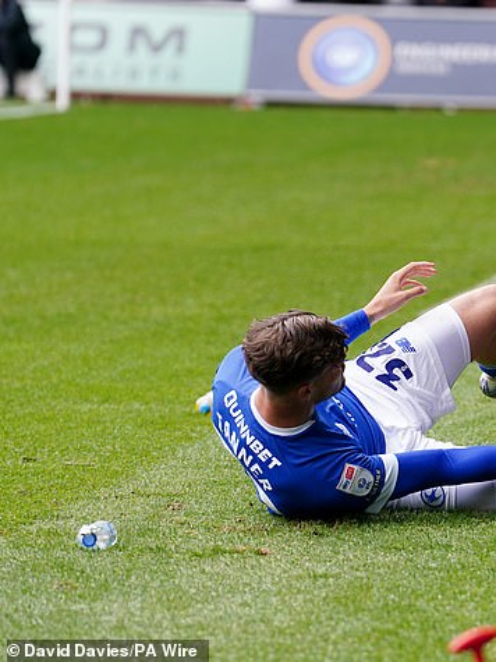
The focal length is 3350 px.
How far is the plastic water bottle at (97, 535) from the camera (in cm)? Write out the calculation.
Edge pixels: (76, 536), (117, 535)
Actual span ~ 12.9 cm
Span in pixels = sqrt((117 - 76)**2 + (536 - 535)**2) = 41 px
Depth = focal length * actual span / span in pixels = 3350 * 12.9 / 41 = 1054.0 cm
